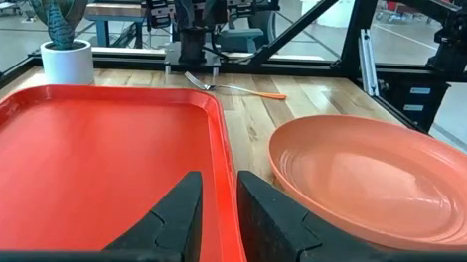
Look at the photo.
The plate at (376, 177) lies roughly 365 millimetres from the fingertips.
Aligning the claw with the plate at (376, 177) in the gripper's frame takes 216 millimetres right and 135 millimetres down.
